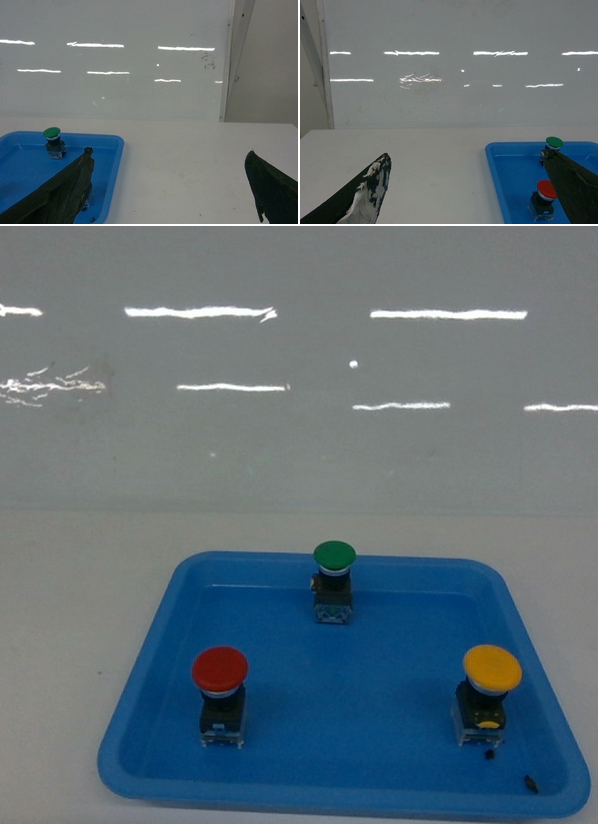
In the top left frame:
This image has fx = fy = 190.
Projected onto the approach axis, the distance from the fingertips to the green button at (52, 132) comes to 28 cm.
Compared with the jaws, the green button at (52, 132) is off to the left.
